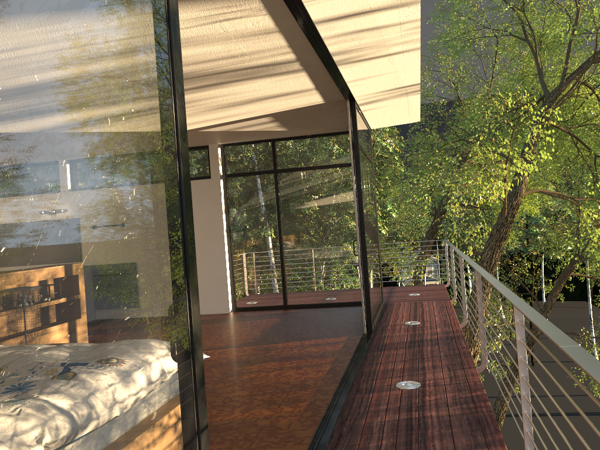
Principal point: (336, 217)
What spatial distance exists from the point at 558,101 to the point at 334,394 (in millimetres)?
8837

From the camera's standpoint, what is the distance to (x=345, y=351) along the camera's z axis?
4794 millimetres

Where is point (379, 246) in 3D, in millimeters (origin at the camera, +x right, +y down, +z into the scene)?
(602, 415, 7229)

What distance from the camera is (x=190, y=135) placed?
575 cm

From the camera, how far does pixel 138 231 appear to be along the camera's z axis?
1096 millimetres

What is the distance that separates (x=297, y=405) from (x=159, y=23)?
2774mm

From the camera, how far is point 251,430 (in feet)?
10.0

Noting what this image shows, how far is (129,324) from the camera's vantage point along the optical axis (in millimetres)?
1037

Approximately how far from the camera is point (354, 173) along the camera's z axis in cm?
545

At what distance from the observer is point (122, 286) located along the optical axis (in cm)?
102

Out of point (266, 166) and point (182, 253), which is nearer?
point (182, 253)

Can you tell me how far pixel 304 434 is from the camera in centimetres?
295

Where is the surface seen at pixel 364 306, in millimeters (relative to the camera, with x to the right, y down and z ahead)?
(300, 945, 5466)

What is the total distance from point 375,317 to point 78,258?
17.3 feet

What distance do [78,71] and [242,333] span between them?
17.5 feet

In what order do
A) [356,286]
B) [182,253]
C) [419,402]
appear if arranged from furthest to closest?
1. [356,286]
2. [419,402]
3. [182,253]

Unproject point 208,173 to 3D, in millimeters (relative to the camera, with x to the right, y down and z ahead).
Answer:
(-1889, -654, 7682)

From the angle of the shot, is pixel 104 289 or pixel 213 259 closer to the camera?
pixel 104 289

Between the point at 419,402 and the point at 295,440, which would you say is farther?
the point at 419,402

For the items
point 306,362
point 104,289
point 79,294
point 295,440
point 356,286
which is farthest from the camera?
point 356,286

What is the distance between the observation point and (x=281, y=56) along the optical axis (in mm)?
3838

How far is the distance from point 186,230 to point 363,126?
17.1 feet

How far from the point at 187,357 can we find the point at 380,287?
5826 mm
